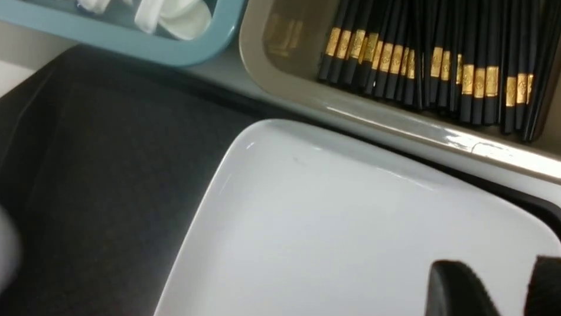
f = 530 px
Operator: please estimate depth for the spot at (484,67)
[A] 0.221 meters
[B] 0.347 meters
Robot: [B] 0.347 meters
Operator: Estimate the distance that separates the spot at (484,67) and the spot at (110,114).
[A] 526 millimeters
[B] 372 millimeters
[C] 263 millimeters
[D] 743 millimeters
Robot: [C] 263 millimeters
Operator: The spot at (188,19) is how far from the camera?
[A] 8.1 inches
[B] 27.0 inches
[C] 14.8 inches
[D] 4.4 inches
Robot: [C] 14.8 inches
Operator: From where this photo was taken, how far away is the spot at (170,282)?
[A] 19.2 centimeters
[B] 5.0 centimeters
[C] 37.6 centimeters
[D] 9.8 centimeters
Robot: [C] 37.6 centimeters
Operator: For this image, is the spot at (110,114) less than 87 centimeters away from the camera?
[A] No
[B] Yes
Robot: [B] Yes
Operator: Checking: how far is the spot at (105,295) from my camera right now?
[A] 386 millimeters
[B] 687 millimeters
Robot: [A] 386 millimeters
